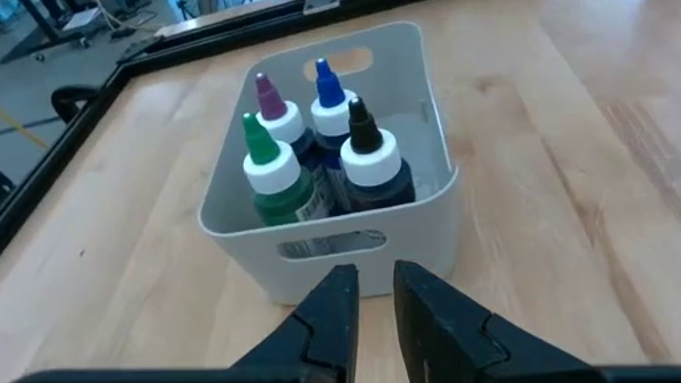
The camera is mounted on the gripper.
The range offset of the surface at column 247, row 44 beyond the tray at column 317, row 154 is 33.9 cm.
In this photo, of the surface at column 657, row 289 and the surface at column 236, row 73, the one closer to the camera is the surface at column 657, row 289.
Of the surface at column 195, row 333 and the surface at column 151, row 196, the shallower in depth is the surface at column 195, row 333.
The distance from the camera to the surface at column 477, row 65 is 40.6 cm.
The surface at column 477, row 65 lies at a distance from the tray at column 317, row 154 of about 23.4 cm.
